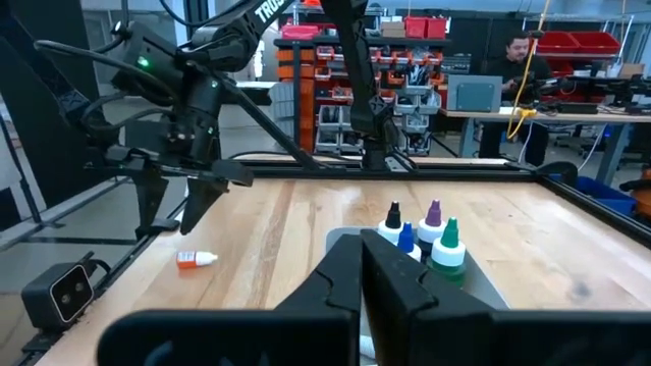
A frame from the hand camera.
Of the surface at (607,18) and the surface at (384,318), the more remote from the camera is the surface at (607,18).
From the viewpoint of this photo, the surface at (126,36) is 0.4 m away.
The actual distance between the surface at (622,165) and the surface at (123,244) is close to 4.3 m.
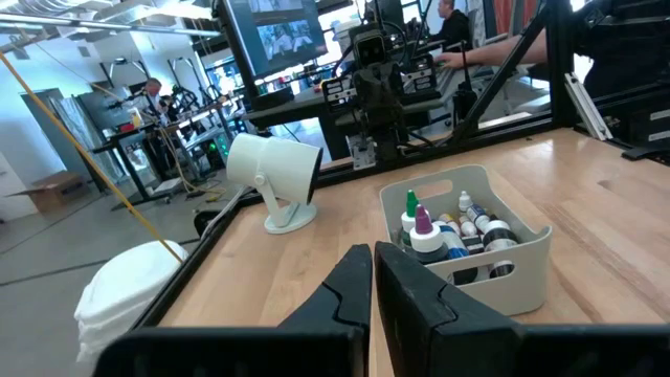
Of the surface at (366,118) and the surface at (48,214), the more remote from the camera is the surface at (48,214).
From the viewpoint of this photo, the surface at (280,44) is 1.3 m away.
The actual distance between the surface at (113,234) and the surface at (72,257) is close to 0.4 m.
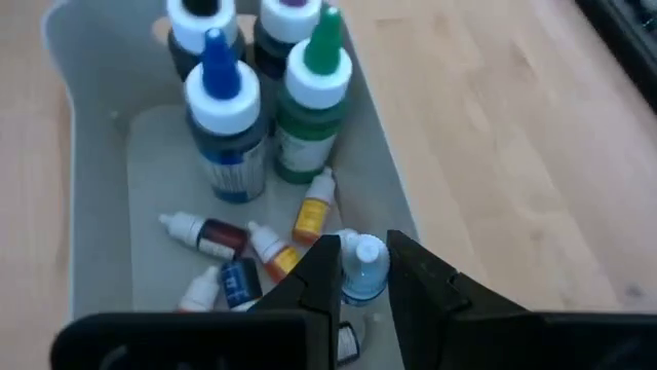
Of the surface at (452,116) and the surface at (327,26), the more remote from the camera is the surface at (452,116).
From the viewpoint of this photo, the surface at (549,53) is 0.3 m away.
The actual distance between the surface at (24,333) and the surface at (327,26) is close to 0.2 m.
